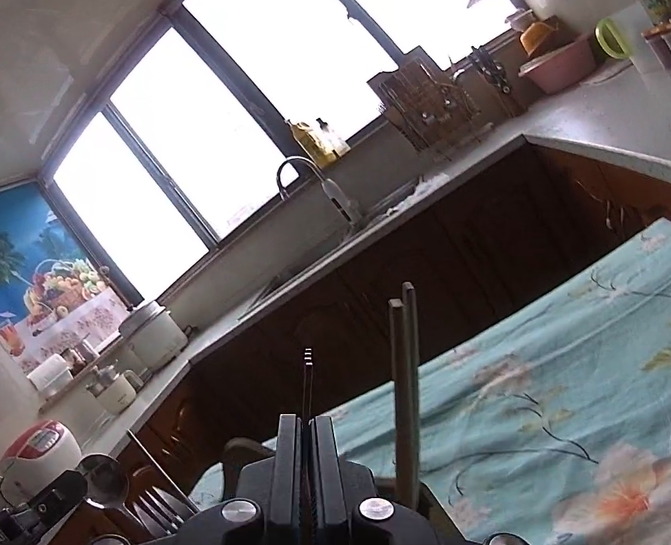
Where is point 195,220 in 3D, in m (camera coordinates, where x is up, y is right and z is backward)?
(0.286, -0.731, -2.147)

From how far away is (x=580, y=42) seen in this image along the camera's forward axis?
1.146 m

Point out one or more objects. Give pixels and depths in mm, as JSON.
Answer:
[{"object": "round-bowled steel spoon", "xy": [105, 478], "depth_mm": 195}]

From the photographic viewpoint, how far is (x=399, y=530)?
2.62 inches

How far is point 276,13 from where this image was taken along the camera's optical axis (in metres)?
1.741

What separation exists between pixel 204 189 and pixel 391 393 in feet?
6.176

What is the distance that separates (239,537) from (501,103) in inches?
63.66

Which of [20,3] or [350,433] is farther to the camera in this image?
[20,3]

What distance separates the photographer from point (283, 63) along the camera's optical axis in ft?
5.995

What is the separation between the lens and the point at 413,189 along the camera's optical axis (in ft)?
4.664

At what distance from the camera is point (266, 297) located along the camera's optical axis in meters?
1.601

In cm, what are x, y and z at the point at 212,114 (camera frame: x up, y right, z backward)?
(80.6, -59.6, -196.7)

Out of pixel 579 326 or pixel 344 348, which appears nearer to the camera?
pixel 579 326

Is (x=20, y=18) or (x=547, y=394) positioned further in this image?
(x=20, y=18)

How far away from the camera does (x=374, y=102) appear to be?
181.2 cm

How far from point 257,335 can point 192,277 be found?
0.856 m

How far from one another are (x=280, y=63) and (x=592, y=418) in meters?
1.960

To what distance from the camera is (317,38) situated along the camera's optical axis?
69.23 inches
